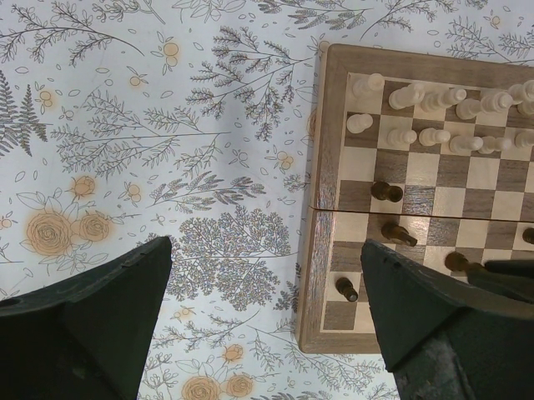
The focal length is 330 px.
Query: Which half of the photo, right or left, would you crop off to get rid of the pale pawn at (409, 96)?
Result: right
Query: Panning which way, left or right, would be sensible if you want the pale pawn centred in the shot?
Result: right
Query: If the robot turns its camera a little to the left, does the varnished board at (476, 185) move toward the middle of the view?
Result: no
